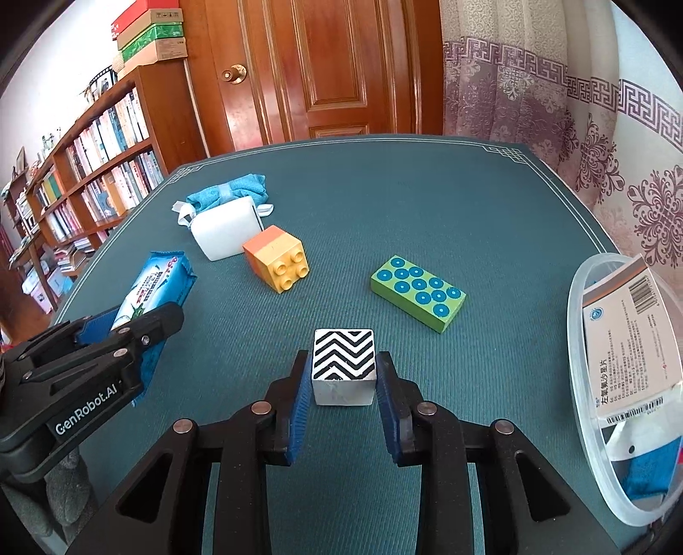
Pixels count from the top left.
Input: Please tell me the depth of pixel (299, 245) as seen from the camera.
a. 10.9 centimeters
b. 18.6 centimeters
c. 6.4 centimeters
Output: b
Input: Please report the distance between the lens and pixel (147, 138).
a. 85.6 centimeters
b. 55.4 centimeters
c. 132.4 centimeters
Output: b
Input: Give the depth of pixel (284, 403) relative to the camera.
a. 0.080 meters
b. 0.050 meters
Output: a
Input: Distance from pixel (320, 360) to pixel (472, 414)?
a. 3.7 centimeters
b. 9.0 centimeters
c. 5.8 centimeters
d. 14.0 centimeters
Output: b
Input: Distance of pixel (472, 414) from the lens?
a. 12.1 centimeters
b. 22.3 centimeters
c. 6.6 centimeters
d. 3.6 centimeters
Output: a
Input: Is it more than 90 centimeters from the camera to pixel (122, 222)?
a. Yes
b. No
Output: b
